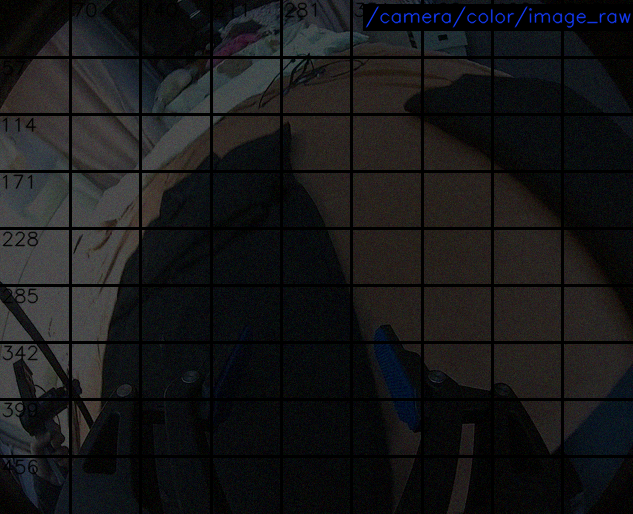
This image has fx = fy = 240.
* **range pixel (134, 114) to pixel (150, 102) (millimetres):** 137
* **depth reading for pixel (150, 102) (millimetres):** 1012
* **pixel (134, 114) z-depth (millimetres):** 1016
